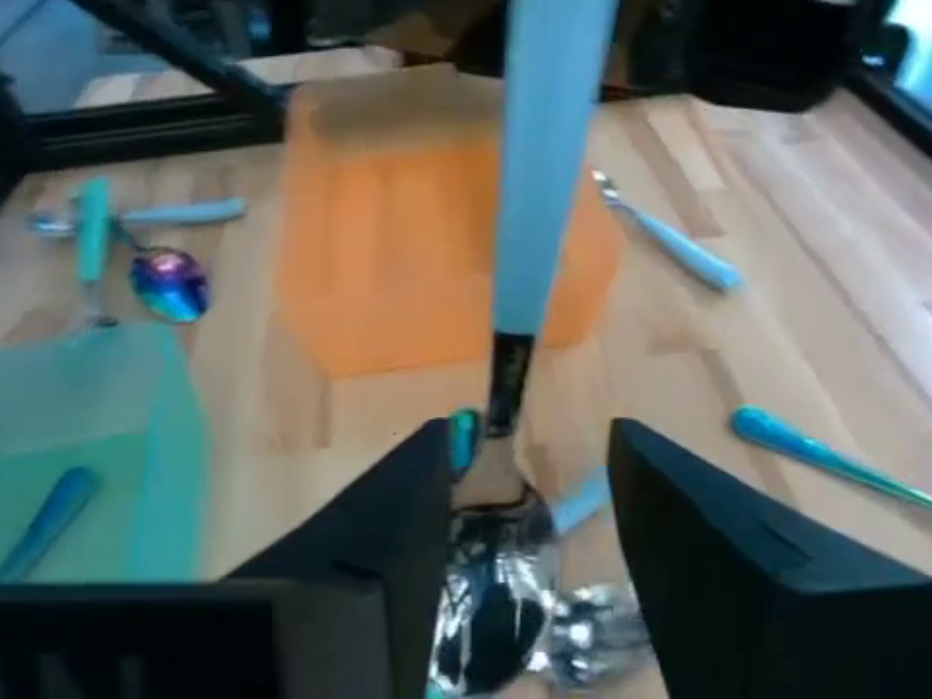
how far is the handle at (x=72, y=492) off the gripper centerline, left or right?
[1] 22cm to the right
[2] 22cm to the left
Answer:
2
In the tool frame, what's the up-or-down component of the offset to the handle at (x=72, y=492) from the tool axis?
[1] 12cm down
[2] 12cm up
Answer:
1
Is the pale blue-handled spoon at (x=758, y=426) still farther away than 10cm along the line the tool tip is pointing?
[1] Yes
[2] No
Answer:
1
Determine whether the pale blue-handled spoon at (x=758, y=426) is positioned to the right of the gripper in the frame.
[1] Yes
[2] No
Answer:
1
For this image, determine the depth of the handle at (x=72, y=492).
[1] 69cm
[2] 32cm
[3] 149cm
Answer:
2
